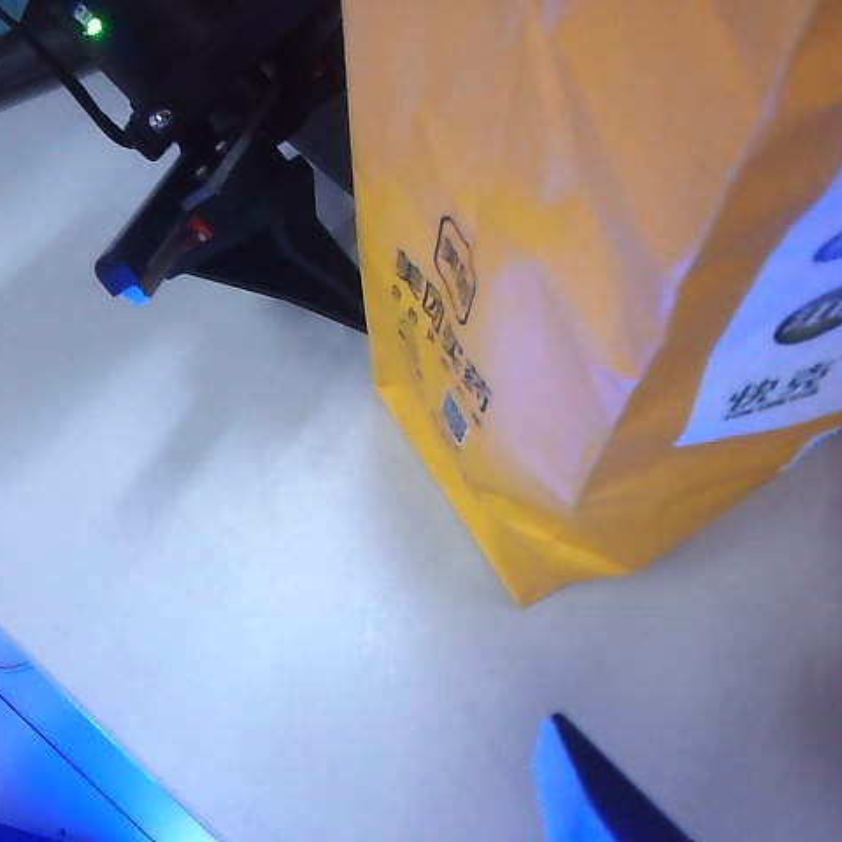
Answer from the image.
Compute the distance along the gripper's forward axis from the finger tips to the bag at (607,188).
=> 48mm
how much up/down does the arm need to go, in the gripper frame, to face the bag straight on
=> Up: 51mm
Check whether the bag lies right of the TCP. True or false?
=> True
